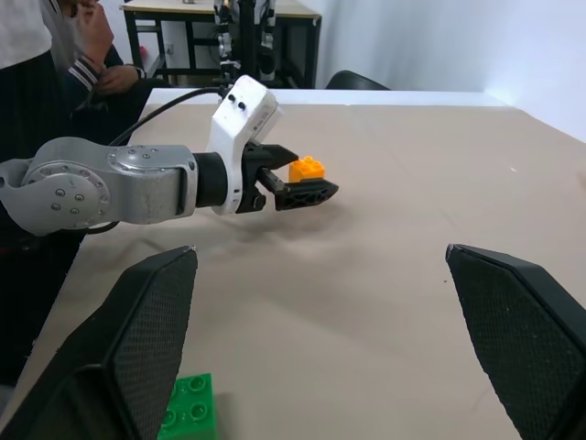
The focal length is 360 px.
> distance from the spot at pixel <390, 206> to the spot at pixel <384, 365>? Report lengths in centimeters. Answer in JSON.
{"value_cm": 21.5}
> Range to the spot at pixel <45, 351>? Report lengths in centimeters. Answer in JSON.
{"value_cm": 23.4}
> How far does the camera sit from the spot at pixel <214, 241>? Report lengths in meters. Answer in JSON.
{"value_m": 0.334}
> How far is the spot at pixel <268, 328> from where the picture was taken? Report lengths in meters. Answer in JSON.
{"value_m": 0.260}
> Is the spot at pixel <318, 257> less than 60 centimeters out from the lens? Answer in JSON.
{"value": true}
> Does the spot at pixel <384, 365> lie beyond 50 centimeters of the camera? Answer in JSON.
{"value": false}
